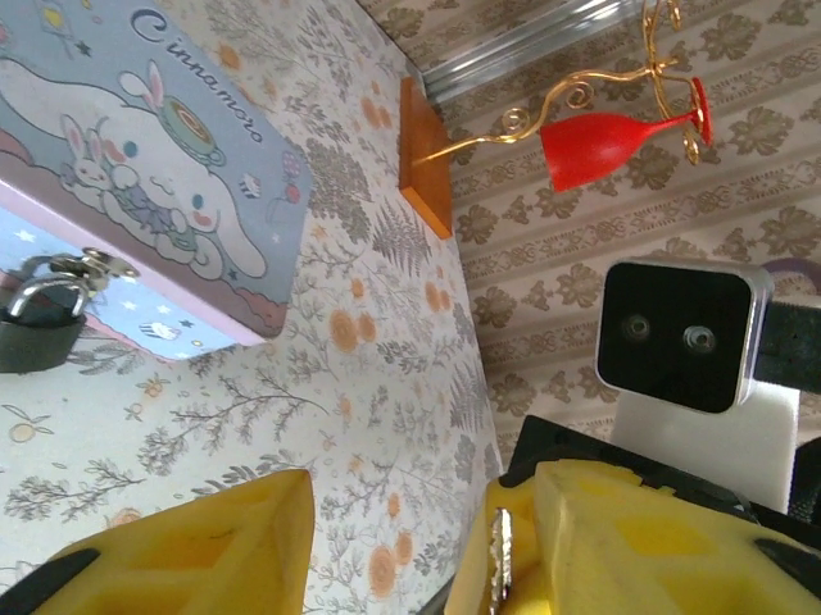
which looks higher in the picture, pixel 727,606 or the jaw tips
The jaw tips are higher in the picture.
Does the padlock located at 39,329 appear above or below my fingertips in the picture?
The padlock located at 39,329 appears above the fingertips in the picture.
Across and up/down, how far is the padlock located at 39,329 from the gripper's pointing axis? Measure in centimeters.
Go 15.4 cm left and 2.3 cm down.
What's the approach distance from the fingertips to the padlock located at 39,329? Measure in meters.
0.106 m.
